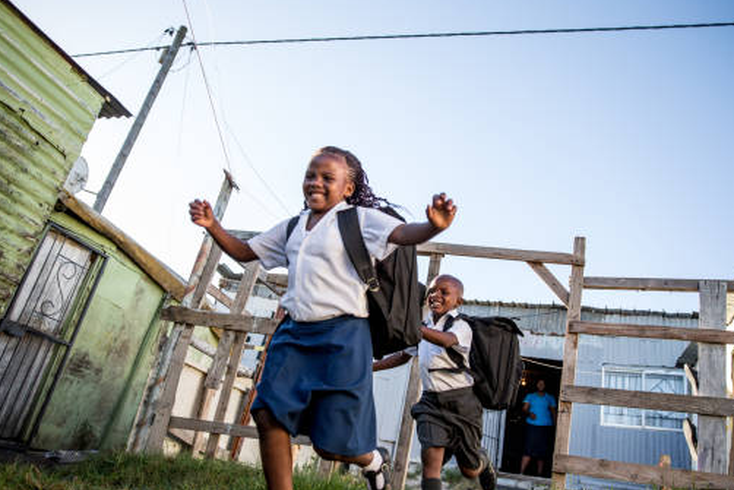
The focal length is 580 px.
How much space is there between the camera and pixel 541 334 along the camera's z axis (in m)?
15.7

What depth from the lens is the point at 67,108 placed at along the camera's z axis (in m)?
5.75

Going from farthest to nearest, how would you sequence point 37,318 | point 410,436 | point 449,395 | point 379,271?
point 37,318 > point 410,436 > point 449,395 > point 379,271

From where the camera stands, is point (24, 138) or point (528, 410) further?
point (528, 410)

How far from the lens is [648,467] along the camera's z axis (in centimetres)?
464

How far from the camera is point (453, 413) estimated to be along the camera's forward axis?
13.2ft

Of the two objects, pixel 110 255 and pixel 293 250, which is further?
pixel 110 255

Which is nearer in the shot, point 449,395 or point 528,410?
point 449,395

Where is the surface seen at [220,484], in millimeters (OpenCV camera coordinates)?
(-1106, 1813, 4376)

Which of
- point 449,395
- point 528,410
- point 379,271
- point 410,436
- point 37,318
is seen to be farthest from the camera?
point 528,410

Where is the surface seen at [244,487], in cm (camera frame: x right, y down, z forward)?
(-78, 155, 369)

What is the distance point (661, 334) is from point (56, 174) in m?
5.85

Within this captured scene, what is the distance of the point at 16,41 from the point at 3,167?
3.63ft

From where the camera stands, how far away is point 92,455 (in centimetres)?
515

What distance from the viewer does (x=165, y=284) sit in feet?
28.4

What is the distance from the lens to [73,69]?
228 inches

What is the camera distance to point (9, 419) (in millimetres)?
6531

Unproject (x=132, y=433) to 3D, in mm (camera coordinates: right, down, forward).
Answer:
(-2527, 2039, 6315)

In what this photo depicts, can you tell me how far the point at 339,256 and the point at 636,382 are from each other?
48.5 ft

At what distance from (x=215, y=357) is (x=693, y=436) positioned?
1027 centimetres

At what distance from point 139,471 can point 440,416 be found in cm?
243

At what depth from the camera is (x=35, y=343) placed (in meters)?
6.69

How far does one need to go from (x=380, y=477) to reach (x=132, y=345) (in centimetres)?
636
